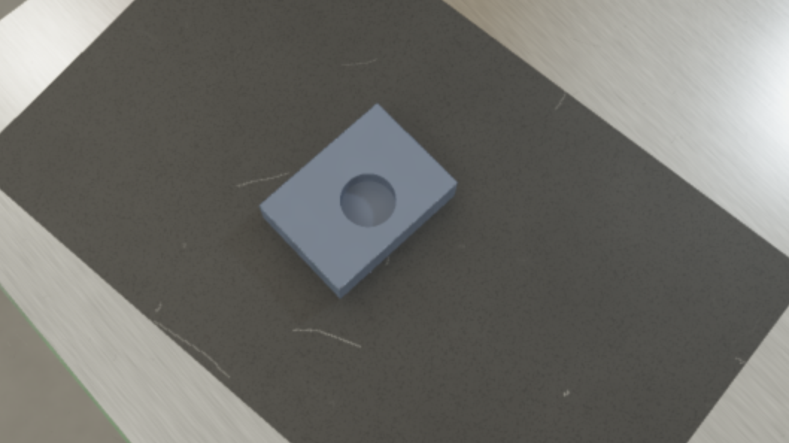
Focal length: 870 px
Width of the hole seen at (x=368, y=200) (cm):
2.8 centimeters
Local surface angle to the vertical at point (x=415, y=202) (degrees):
90 degrees
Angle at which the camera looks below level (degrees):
73 degrees
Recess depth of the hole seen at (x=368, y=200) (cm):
1.1 centimeters
